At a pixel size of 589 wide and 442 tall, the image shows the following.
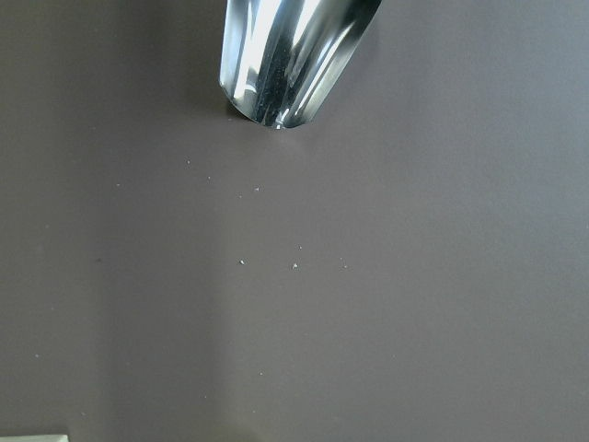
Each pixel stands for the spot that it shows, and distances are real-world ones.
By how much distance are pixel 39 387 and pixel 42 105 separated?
0.700 ft

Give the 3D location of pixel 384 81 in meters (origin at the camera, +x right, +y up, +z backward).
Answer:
(0.064, 0.100, -0.308)

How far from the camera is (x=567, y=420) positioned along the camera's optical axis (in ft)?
1.089

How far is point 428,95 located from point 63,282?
0.304 m

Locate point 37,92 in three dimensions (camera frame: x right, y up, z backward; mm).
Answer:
(-188, 92, -309)

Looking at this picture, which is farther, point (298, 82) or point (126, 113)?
point (126, 113)

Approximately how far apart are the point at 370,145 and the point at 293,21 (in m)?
0.100

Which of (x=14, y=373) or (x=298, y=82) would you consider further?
(x=14, y=373)

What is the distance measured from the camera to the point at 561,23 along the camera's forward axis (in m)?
0.305

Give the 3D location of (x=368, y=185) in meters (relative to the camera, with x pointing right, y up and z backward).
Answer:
(0.054, 0.025, -0.315)

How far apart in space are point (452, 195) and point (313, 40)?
14.9 cm

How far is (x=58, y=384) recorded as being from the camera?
0.326m

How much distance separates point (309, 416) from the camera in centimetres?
33.0

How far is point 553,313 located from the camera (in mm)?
324

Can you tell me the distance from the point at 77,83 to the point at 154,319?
0.183m

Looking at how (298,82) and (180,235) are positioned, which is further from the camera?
(180,235)

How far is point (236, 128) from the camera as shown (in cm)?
31.1

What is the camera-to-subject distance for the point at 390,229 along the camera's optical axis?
0.318 metres

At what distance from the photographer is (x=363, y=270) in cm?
32.1

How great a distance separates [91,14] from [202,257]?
0.192 meters

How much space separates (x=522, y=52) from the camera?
30.7 cm
